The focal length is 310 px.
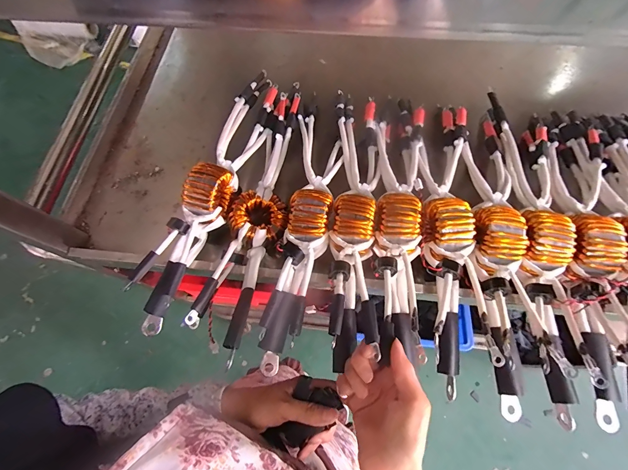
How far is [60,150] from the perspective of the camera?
518 mm

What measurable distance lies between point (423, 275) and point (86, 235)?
48.9cm

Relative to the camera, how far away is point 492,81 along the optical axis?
586 millimetres

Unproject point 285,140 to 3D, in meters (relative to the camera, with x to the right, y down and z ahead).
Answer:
(-0.043, -0.144, 0.468)

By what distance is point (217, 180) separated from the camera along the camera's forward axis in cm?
39.1

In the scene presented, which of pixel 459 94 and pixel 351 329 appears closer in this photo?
pixel 351 329

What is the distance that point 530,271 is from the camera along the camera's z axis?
373 mm

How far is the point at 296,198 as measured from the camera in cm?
37.8

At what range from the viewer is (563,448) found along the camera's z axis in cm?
105.9

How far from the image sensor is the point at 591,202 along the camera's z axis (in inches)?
15.49

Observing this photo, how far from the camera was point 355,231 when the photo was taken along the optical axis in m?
0.364

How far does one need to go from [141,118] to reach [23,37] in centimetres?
197.2

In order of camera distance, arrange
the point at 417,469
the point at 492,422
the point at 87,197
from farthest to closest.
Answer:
the point at 492,422 > the point at 87,197 > the point at 417,469

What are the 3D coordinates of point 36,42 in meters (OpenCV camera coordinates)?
(-1.598, -1.106, 1.762)

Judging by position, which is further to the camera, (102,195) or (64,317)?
(64,317)

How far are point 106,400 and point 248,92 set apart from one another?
467 millimetres

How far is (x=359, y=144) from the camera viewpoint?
0.463 m

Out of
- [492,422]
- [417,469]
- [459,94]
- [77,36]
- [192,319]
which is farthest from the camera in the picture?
[77,36]

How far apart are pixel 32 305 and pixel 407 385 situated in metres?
1.666

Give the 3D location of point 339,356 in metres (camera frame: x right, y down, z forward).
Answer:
(0.029, 0.137, 0.348)

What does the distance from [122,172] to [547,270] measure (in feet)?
2.028

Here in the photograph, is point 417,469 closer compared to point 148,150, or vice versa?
point 417,469

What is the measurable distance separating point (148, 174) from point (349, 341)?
0.409 meters
